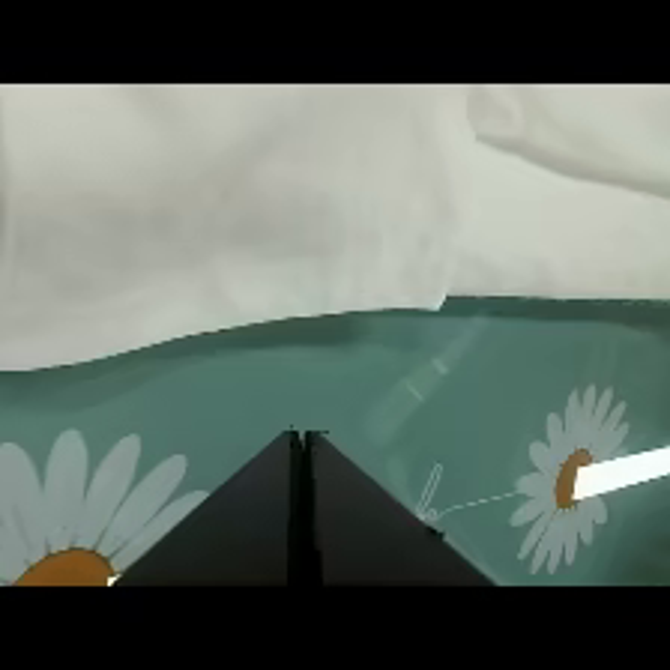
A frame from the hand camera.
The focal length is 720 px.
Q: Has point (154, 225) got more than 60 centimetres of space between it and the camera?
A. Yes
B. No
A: B. No
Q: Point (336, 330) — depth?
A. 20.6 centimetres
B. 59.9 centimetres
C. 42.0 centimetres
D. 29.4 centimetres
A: D. 29.4 centimetres
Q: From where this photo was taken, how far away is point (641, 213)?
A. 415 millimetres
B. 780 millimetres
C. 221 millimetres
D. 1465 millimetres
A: A. 415 millimetres
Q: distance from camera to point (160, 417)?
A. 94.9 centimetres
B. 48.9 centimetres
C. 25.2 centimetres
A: C. 25.2 centimetres
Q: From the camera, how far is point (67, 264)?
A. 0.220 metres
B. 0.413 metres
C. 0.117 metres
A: A. 0.220 metres
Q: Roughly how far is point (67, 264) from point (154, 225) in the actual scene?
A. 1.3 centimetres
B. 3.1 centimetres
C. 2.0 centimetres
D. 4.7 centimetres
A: B. 3.1 centimetres
